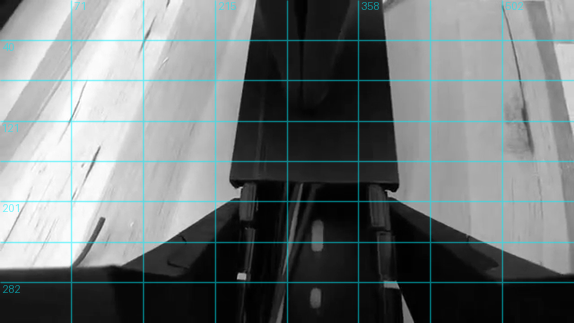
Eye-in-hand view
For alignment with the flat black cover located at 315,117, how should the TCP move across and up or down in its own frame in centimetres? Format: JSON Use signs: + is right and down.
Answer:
{"right_cm": -0.2, "down_cm": -3.7}
